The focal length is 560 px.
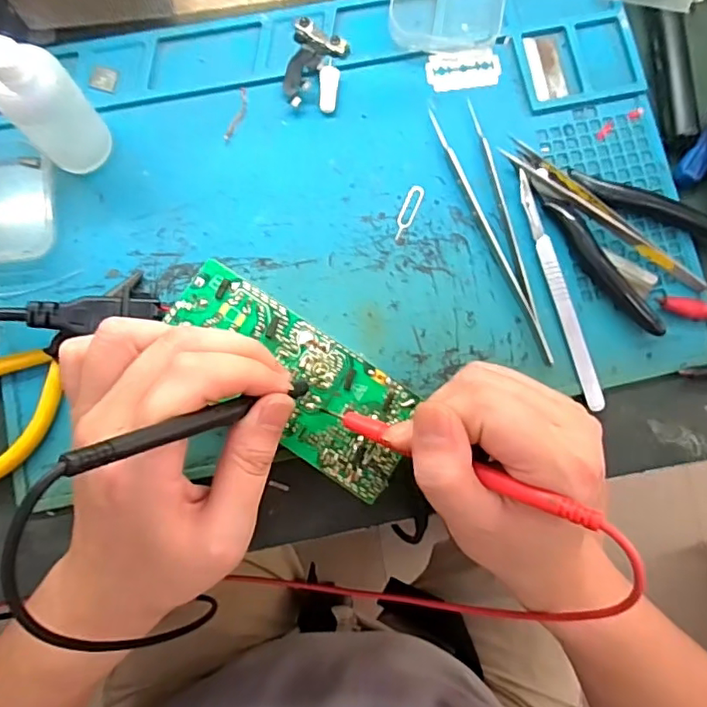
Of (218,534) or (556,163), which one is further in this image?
(556,163)

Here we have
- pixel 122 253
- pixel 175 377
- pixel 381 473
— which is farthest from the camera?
pixel 122 253

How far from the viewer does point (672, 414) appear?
0.991 ft

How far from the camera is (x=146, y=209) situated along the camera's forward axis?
12.02 inches

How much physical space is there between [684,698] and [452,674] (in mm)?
168

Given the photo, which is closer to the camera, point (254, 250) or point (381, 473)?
point (381, 473)

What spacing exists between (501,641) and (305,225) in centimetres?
42.1

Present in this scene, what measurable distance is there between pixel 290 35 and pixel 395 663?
16.37 inches

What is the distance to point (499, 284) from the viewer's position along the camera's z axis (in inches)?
12.06

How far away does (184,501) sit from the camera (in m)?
0.216

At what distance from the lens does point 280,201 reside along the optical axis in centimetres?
31.0

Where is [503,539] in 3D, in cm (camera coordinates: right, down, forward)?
(6.1, 7.5, 22.8)

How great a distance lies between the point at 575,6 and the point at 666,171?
0.111 meters

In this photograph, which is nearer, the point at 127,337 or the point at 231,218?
the point at 127,337

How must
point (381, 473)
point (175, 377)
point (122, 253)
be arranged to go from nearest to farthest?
point (175, 377), point (381, 473), point (122, 253)

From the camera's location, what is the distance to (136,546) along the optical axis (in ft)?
0.679

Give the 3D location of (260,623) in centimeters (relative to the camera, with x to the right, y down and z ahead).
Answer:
(-8.6, 24.8, 51.5)

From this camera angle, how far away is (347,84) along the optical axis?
12.49 inches

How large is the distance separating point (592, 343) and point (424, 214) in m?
0.116

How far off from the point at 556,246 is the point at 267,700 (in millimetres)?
325

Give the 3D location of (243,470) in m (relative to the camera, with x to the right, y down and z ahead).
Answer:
(-0.043, 0.046, 0.218)

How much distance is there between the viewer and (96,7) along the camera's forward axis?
303mm

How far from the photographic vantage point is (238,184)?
1.017 ft
